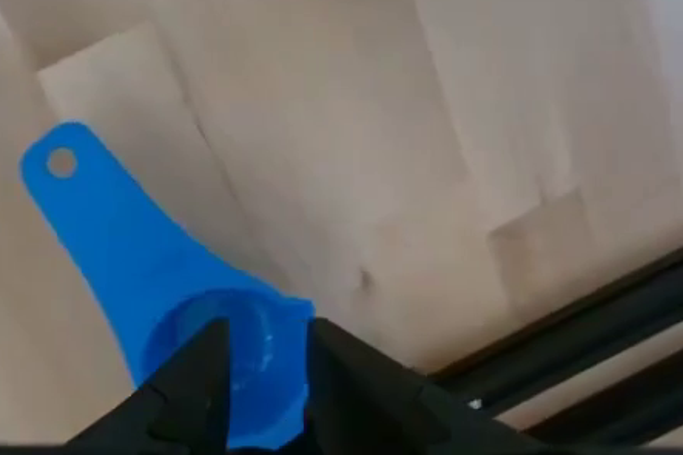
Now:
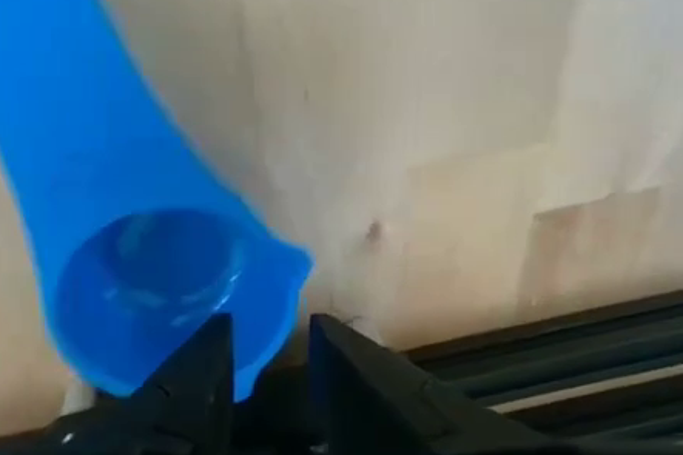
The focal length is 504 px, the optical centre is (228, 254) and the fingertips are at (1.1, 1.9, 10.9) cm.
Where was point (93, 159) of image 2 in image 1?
[149, 268]
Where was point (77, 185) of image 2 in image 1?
[139, 288]
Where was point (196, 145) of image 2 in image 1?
[211, 248]
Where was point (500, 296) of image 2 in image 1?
[492, 305]
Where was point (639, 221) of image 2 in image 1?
[577, 216]
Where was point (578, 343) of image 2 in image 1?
[579, 327]
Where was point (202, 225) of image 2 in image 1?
[232, 301]
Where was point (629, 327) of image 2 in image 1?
[618, 303]
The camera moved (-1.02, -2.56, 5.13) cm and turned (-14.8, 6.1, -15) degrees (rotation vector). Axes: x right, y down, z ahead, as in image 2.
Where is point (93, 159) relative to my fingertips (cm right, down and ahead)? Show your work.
Same point in image 1: (149, 268)
Lens distortion: small
With the camera's turn undone = (149, 268) rotated by (14.8, -6.1, 15) degrees = (106, 106)
Disparity in y = 106 - 159 = -53 px
Pixels from centre = 106 - 254 = -148 px
Depth = (focal length * move down - pixels from centre * move ahead) / disparity = (504 * (-2.56) - (-148) * 5.13) / (-53) = (-1290.24 - (-759.24)) / (-53) = -531 / (-53) = 10.0 cm
Right of the camera = (x - centre x) * depth / focal length = (93 - 228) * 10.0 / 504 = -2.7 cm
Down from the camera = (y - centre y) * depth / focal length = (159 - 254) * 10.0 / 504 = -1.9 cm
Offset = (right, down, depth) - fingertips = (-2.7, -1.9, 10.0) - (1.1, 1.9, 10.9) = (-3.8, -3.8, -0.9) cm
Is that point where the fingertips would close? no
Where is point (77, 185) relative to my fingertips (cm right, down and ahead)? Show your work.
Same point in image 1: (139, 288)
Lens distortion: small
With the camera's turn undone = (139, 288) rotated by (14.8, -6.1, 15) degrees = (91, 124)
Disparity in y = 124 - 185 = -61 px
Pixels from centre = 124 - 254 = -130 px
Depth = (focal length * move down - pixels from centre * move ahead) / disparity = (504 * (-2.56) - (-130) * 5.13) / (-61) = (-1290.24 - (-666.9)) / (-61) = -623.34 / (-61) = 10.2 cm
Right of the camera = (x - centre x) * depth / focal length = (77 - 228) * 10.2 / 504 = -3.1 cm
Down from the camera = (y - centre y) * depth / focal length = (185 - 254) * 10.2 / 504 = -1.4 cm
Offset = (right, down, depth) - fingertips = (-3.1, -1.4, 10.2) - (1.1, 1.9, 10.9) = (-4.2, -3.3, -0.7) cm
Is that point where the fingertips would close? no
